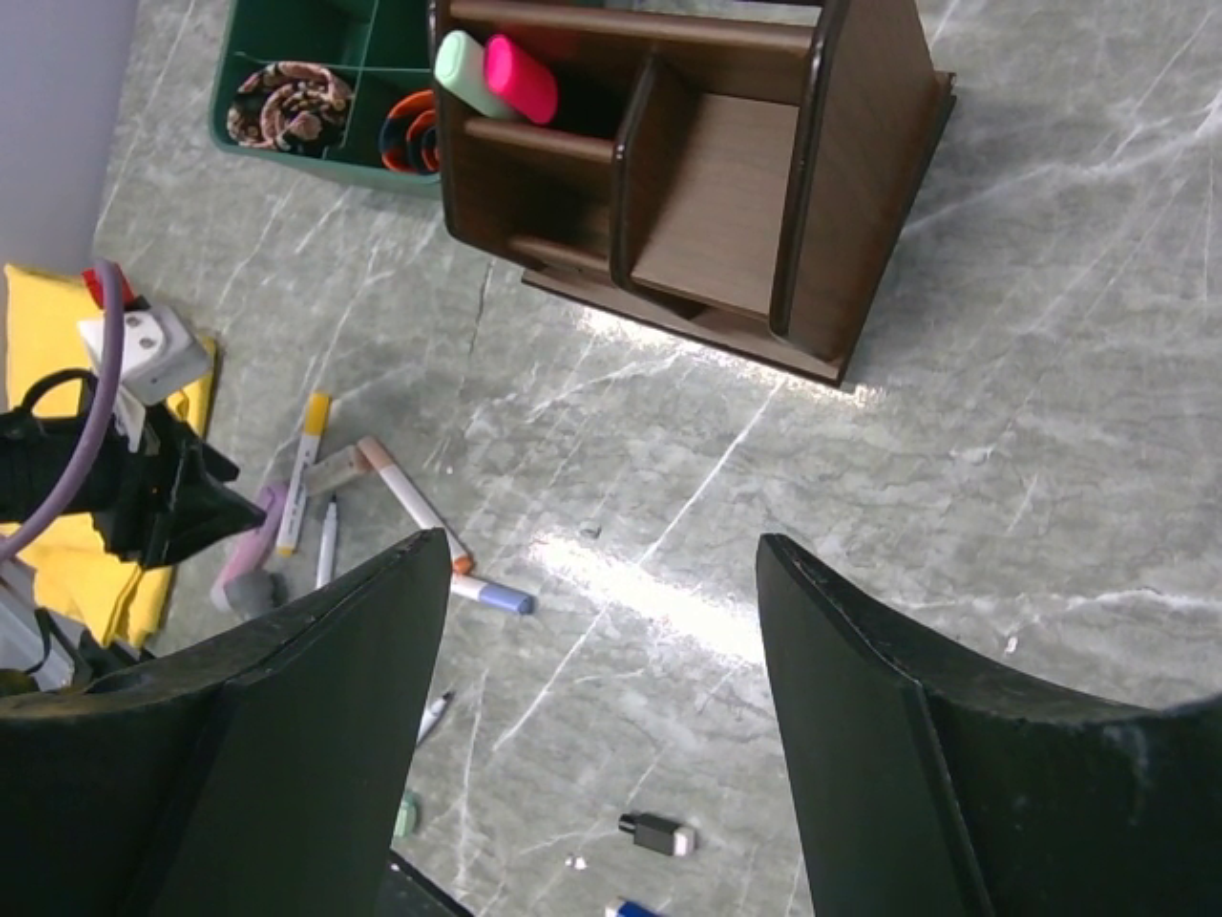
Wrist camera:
Width-wise, the bright pink marker comes in at 21 millimeters.
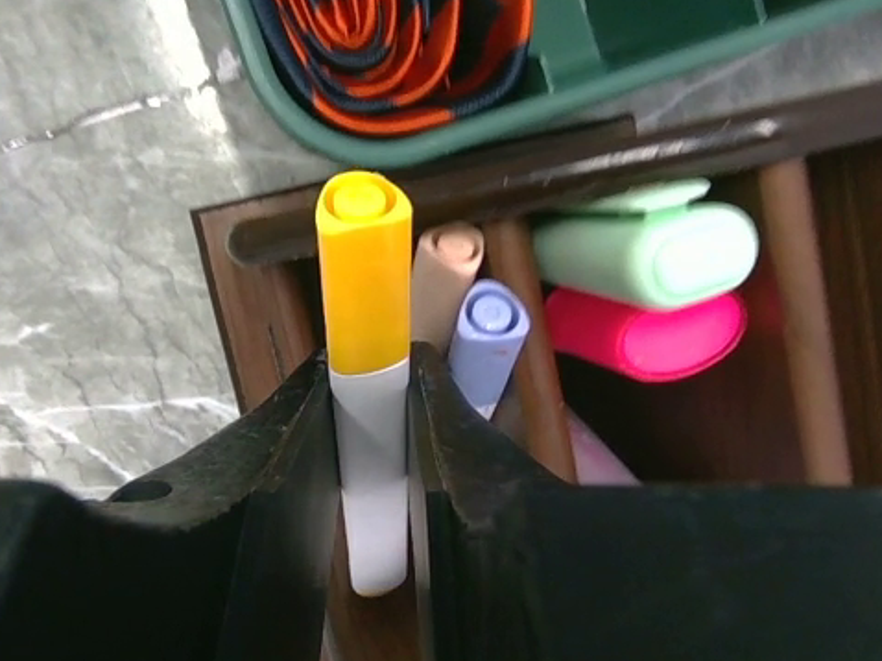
Width-wise, the mint highlighter at 657,248 comes in at 19 millimeters.
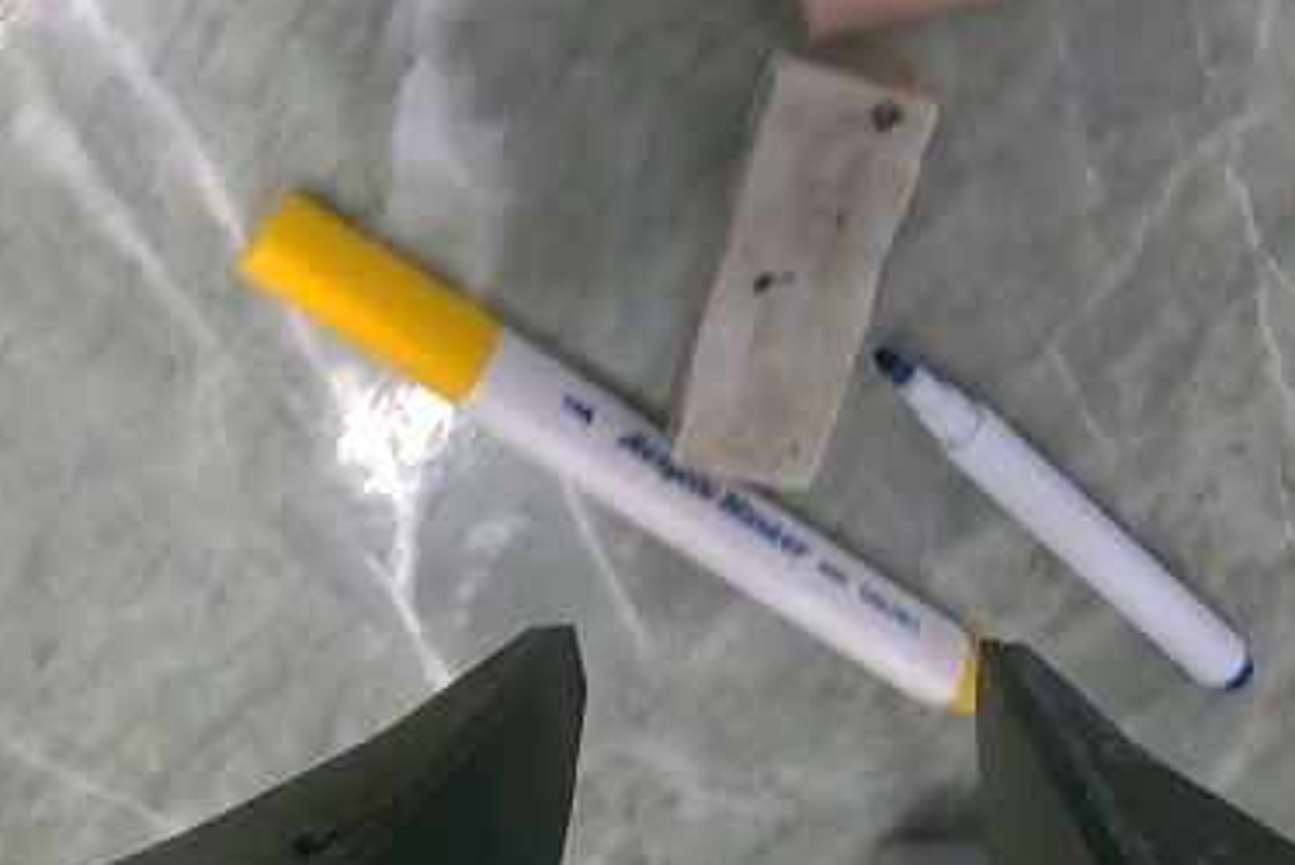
Width-wise, the beige eraser block comes in at 19 millimeters.
